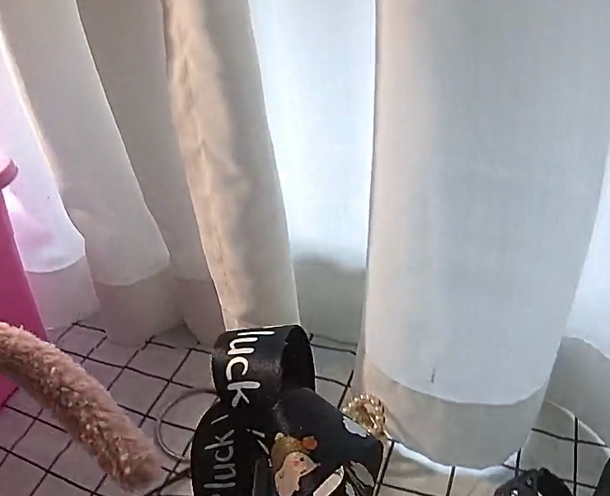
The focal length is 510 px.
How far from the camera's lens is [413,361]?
0.284 m

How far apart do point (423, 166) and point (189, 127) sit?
0.143 meters

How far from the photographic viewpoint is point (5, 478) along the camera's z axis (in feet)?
1.029

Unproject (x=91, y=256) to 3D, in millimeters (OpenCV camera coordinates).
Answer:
(-182, 2, 409)

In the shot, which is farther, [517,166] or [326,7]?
[326,7]

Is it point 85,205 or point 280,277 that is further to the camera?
point 85,205

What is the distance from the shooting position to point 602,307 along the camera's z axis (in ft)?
0.978

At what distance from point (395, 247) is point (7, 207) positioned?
345 millimetres

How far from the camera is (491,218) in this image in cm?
22.6

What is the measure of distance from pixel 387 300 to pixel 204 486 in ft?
0.622

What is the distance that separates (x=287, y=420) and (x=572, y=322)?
0.943ft

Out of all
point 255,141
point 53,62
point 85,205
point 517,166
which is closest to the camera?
point 517,166

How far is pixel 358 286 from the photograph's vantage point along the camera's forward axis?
1.324 feet

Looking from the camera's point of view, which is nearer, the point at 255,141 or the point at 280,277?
the point at 255,141

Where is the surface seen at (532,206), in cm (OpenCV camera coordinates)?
(10.5, -2.3, 22.0)

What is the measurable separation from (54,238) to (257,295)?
0.226 metres

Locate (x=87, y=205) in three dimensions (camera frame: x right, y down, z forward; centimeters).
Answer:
(-17.0, -3.9, 37.9)

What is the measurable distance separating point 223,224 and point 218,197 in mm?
19

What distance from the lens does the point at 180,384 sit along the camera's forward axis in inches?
15.65

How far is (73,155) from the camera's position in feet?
1.156

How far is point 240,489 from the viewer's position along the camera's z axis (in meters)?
0.102

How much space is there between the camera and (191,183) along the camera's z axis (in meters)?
0.323

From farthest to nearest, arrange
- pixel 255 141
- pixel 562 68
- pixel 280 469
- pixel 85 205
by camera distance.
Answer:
pixel 85 205 > pixel 255 141 > pixel 562 68 > pixel 280 469
